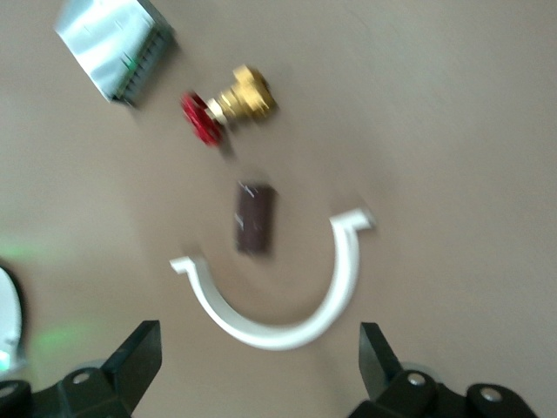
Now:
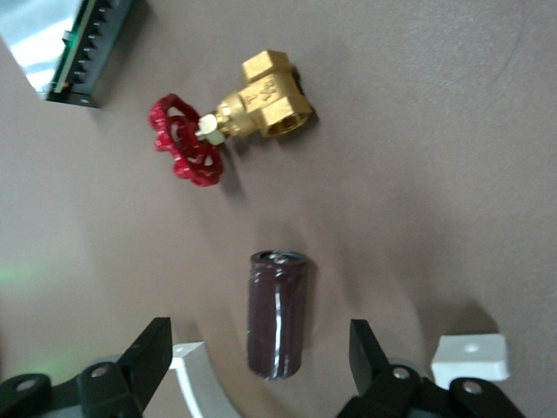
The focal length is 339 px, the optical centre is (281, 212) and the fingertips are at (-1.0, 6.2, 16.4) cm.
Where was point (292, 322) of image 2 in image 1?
[261, 218]
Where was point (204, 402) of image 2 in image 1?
[206, 292]
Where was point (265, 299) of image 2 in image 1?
[244, 202]
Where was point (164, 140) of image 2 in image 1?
[189, 115]
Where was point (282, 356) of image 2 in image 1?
[255, 239]
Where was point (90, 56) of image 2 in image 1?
[138, 74]
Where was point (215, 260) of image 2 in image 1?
[214, 197]
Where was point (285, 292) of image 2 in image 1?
[257, 199]
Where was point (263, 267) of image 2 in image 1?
[244, 186]
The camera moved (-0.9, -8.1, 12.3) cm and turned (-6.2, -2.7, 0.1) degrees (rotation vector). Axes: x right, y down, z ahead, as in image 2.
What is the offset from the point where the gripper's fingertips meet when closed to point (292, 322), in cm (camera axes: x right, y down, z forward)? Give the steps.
Same point in image 1: (261, 218)
Lens distortion: small
Corrected for the turn = (261, 218) rotated by (6.2, 2.7, -0.1) degrees = (277, 181)
Disparity in y = 181 - 322 = -141 px
Pixels from centre = 181 - 212 = -31 px
Depth = (focal length * move down - pixels from centre * move ahead) / disparity = (339 * (-8.1) - (-31) * 12.3) / (-141) = (-2745.9 - (-381.3)) / (-141) = -2364.6 / (-141) = 16.8 cm
Right of the camera = (x - centre x) * depth / focal length = (292 - 281) * 16.8 / 339 = 0.5 cm
Down from the camera = (y - centre y) * depth / focal length = (322 - 212) * 16.8 / 339 = 5.5 cm
Offset = (right, down, depth) - fingertips = (0.5, 5.5, 16.8) - (-1.0, 6.2, 16.4) = (1.5, -0.7, 0.4) cm
If I closed now, would that point be between the fingertips? yes
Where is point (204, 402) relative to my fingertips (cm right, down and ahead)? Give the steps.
Same point in image 1: (206, 292)
Lens distortion: small
Corrected for the turn = (206, 292) rotated by (6.2, 2.7, -0.1) degrees = (224, 254)
Disparity in y = 254 - 402 = -148 px
Pixels from centre = 254 - 212 = 42 px
Depth = (focal length * move down - pixels from centre * move ahead) / disparity = (339 * (-8.1) - 42 * 12.3) / (-148) = (-2745.9 - 516.6) / (-148) = -3262.5 / (-148) = 22.0 cm
Right of the camera = (x - centre x) * depth / focal length = (204 - 281) * 22.0 / 339 = -5.0 cm
Down from the camera = (y - centre y) * depth / focal length = (402 - 212) * 22.0 / 339 = 12.3 cm
Offset = (right, down, depth) - fingertips = (-5.0, 12.3, 22.0) - (-1.0, 6.2, 16.4) = (-4.0, 6.1, 5.6) cm
If I closed now, would that point be between the fingertips? no
